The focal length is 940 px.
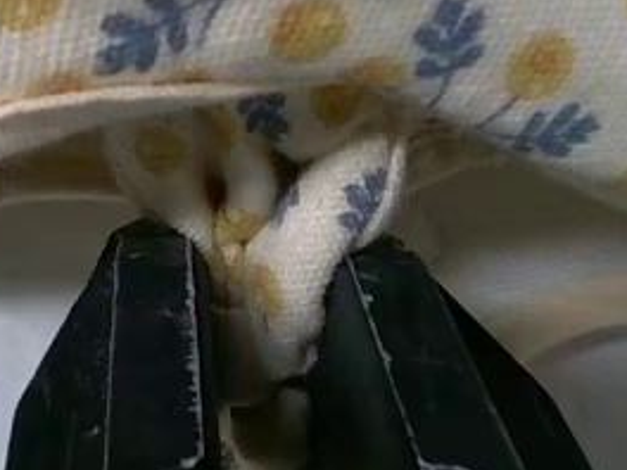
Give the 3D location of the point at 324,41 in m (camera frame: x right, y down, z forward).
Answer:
(0.001, -0.015, 0.072)

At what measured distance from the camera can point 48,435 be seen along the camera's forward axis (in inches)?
2.58

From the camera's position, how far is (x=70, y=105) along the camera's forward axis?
0.069 metres

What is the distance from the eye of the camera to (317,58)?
0.072 m

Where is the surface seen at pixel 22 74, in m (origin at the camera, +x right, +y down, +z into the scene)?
(-0.022, -0.012, 0.067)

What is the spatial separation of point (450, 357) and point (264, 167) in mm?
25

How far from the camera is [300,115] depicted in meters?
0.084

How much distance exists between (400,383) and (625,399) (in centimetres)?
7.2

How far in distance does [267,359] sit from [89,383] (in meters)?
0.025

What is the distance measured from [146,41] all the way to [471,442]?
0.123ft

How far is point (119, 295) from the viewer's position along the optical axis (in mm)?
79

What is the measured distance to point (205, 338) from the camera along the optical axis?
0.244 ft

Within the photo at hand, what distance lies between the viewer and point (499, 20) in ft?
0.245

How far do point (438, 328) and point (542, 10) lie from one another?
0.027 meters

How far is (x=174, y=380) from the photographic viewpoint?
6.9 centimetres

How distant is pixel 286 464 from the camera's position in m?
0.098

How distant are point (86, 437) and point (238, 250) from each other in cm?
3.1

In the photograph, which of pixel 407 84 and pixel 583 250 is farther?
pixel 583 250

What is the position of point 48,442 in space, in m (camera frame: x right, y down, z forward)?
(-0.019, 0.015, 0.065)
